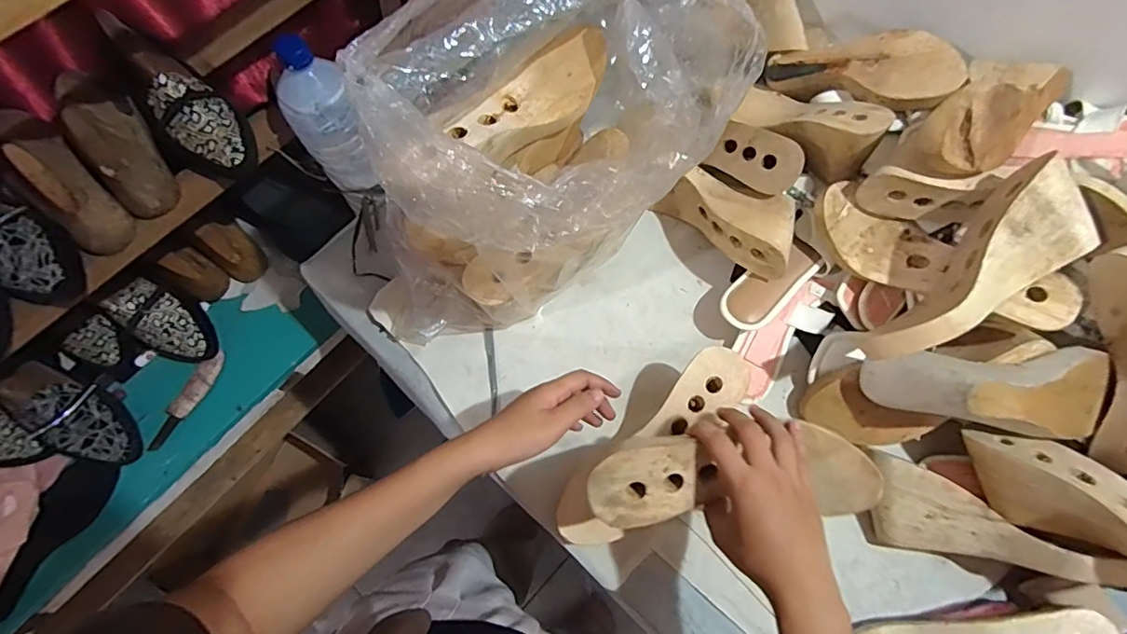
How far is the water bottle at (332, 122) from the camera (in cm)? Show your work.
Opposite edges: (293, 33), (345, 192)
Physical span across the line of sight ≈ 19.6 cm
Span in pixels = √((345 − 293)² + (192 − 33)²) = 167 px
Focal length ≈ 520 px
Distance = focal length × physical span / span in pixels = 520 × 19.6 / 167 = 61.0 cm
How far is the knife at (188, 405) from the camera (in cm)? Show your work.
Opposite edges: (222, 350), (151, 451)
Physical span across the line of sight ≈ 16.6 cm
Span in pixels = √((222 − 151)² + (451 − 350)²) = 123 px
Distance = focal length × physical span / span in pixels = 520 × 16.6 / 123 = 70.2 cm
